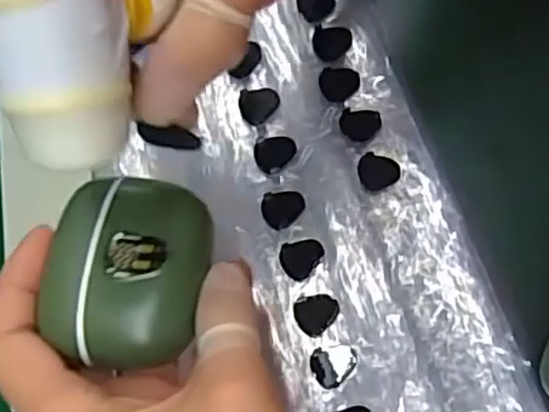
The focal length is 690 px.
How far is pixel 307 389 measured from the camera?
267 millimetres

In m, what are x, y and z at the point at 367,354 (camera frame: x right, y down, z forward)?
(0.037, 0.058, 0.268)

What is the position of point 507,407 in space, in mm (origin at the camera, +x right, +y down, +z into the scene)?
(88, 77, 254)

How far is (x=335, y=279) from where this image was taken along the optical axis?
280 mm

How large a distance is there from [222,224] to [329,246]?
1.78 inches

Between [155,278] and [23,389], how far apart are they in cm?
4.4

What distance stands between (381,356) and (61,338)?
4.74 inches

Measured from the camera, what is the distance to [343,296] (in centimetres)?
27.7

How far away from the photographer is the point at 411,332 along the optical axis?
0.885ft

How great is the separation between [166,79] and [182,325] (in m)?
0.071

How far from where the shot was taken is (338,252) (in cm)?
28.3

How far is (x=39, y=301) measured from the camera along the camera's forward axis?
8.39 inches

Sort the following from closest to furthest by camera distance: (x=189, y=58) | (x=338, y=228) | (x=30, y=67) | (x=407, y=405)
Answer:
1. (x=30, y=67)
2. (x=189, y=58)
3. (x=407, y=405)
4. (x=338, y=228)

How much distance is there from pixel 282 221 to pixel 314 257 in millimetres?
21

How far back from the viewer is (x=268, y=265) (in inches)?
11.18

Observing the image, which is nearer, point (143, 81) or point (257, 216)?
point (143, 81)

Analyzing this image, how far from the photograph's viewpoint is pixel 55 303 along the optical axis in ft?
0.696

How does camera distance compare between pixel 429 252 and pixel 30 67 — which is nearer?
pixel 30 67

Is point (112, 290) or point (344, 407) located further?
point (344, 407)

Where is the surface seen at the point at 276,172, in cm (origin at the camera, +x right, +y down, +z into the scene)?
(0.2, -1.4, 29.7)

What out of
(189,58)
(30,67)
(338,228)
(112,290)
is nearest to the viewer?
(30,67)

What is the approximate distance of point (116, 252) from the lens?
0.697 feet
